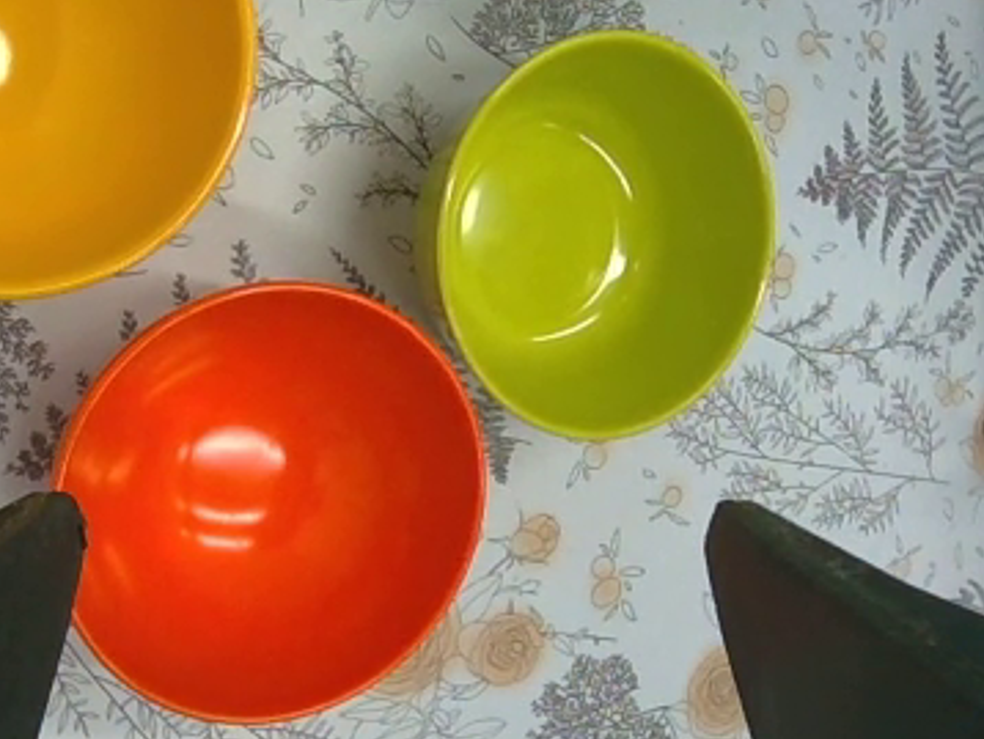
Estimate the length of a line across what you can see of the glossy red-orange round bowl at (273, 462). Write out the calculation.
Actual size ≈ 11.0 cm
Opposite edges: (243, 290), (305, 711)
Size in pixels = √((305 - 243)² + (711 - 290)²) = 426 px
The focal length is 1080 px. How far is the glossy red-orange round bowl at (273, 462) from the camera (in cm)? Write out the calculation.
Distance from the camera = focal length · actual size / size in pixels = 1080 · 11.0 / 426 = 27.9 cm
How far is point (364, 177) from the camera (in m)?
0.319
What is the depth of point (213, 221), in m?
0.303
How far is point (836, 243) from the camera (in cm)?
40.2
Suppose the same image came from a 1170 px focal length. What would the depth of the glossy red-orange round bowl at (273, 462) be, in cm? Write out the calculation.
Distance from the camera = focal length · actual size / size in pixels = 1170 · 11.0 / 426 = 30.2 cm
